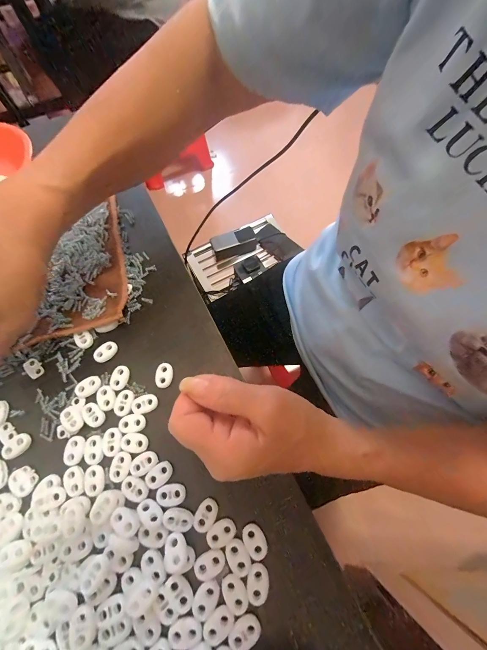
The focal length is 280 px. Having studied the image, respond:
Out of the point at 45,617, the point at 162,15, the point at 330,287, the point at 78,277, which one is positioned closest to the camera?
the point at 45,617

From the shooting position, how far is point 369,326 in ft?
0.991

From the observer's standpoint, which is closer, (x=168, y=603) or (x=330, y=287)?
(x=168, y=603)

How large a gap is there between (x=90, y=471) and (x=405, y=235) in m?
0.315

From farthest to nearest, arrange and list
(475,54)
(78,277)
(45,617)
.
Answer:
(78,277) → (45,617) → (475,54)

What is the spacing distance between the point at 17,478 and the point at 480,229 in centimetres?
39.3

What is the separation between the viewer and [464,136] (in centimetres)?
17.5

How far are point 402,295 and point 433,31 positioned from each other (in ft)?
0.543

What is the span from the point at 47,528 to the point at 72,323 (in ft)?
0.554

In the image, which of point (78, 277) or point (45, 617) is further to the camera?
point (78, 277)

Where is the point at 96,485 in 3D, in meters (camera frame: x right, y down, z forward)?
(-0.118, 0.128, 0.222)

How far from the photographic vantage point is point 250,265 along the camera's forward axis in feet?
2.479

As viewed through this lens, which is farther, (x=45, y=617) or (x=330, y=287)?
(x=330, y=287)

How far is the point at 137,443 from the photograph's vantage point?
233 millimetres

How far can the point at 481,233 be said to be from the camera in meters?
0.185

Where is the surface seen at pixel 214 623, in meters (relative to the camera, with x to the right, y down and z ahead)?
(-0.019, 0.201, 0.186)

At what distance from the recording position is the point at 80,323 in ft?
0.897

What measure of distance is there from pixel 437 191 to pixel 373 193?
0.046 metres

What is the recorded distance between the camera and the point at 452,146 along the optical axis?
0.179 meters

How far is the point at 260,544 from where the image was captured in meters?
0.204

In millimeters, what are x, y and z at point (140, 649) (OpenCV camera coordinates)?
(-68, 214, 183)

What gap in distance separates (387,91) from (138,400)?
0.994 ft

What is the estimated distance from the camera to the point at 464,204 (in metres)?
0.188
